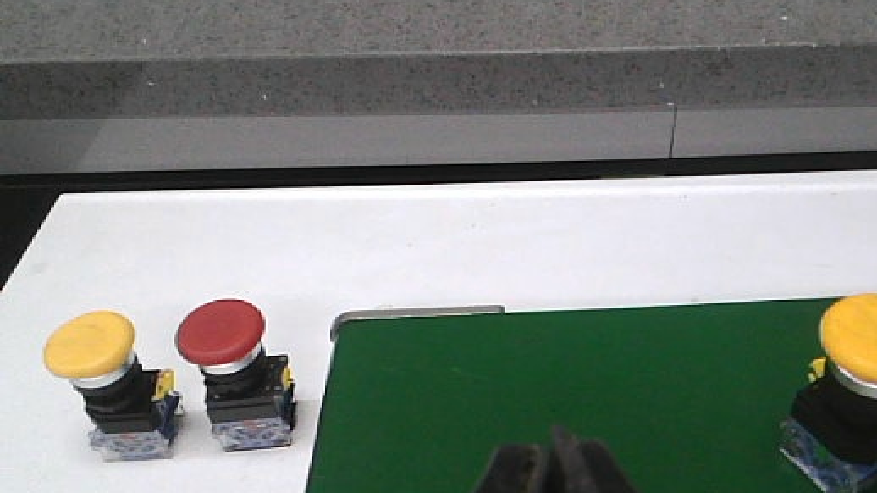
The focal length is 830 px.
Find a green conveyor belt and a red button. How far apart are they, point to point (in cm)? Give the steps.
Green conveyor belt: at (686, 387), depth ≈ 35.1 cm
Red button: at (220, 331), depth ≈ 37.4 cm
Offset across the image ≈ 20.7 cm
Depth offset = 37.4 - 35.1 = 2.3 cm
Total distance = sqrt(offset across the image^2 + depth offset^2) = sqrt(20.7^2 + 2.3^2) = 20.8 cm
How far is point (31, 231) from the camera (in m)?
0.546
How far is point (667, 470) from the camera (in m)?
0.324
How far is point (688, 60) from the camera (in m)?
0.495
